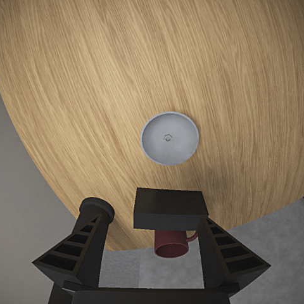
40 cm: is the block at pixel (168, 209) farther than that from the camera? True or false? False.
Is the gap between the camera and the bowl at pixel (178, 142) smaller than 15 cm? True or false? False.
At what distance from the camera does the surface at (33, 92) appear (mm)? The surface at (33, 92) has a depth from the camera of 246 mm.
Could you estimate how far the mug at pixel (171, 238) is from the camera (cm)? In this image, the depth of the mug at pixel (171, 238) is roughly 31.2 cm.
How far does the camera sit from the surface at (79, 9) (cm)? The depth of the surface at (79, 9) is 17.9 cm.
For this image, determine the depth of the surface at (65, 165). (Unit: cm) Measured from the camera, the surface at (65, 165) is 32.1 cm away.
